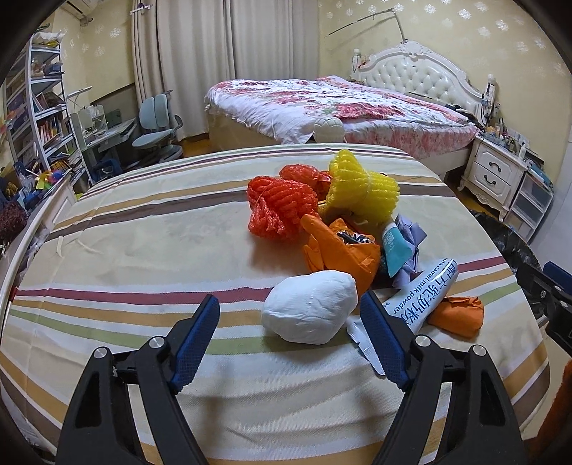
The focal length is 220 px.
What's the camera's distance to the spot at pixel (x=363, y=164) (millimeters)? ~330 millimeters
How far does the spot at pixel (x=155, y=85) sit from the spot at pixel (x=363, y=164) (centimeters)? ~268.1 centimeters
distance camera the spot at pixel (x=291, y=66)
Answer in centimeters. ~231.4 centimeters
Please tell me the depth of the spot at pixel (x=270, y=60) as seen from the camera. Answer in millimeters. ~2133 millimeters
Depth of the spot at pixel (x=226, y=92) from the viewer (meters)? ~1.322 meters
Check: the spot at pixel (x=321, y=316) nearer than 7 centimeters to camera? no
